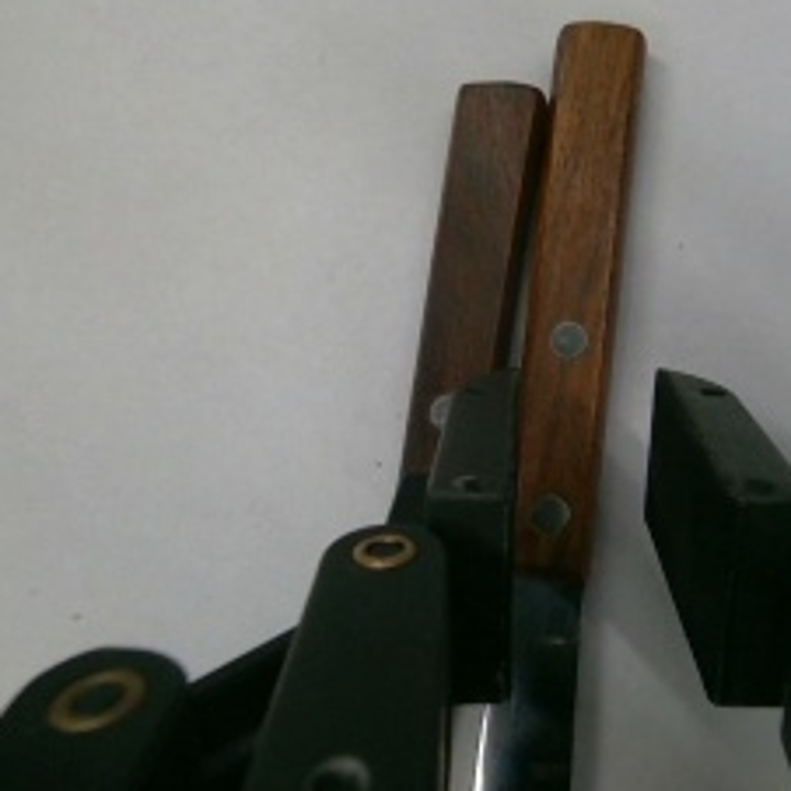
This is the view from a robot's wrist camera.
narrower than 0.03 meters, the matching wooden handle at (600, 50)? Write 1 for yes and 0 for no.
1
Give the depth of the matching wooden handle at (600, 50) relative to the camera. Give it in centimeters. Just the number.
13.7
